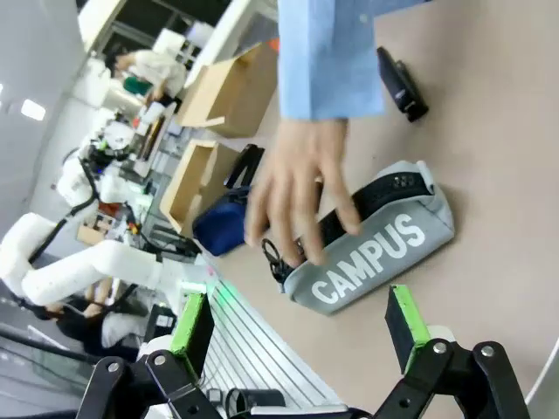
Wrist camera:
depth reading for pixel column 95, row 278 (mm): 854
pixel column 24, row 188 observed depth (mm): 4033
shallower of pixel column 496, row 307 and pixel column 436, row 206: pixel column 496, row 307
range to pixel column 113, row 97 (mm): 5037
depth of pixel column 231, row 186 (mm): 691
